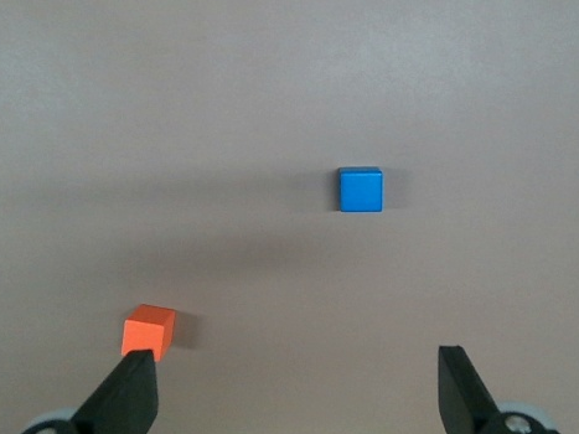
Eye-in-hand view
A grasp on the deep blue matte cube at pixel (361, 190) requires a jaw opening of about 2.1 in.
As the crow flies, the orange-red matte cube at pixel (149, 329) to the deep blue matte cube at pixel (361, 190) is 12.5 in.
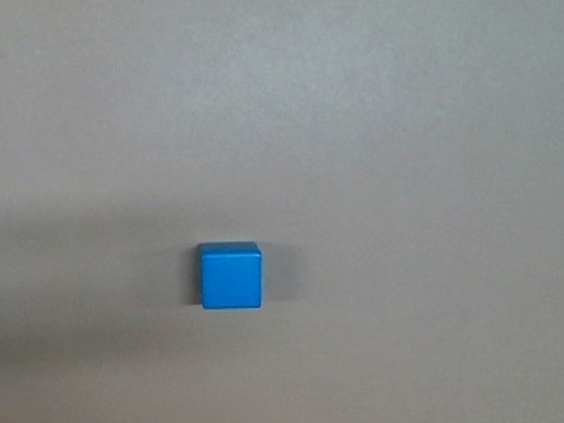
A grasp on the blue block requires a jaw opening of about 2.1 in.
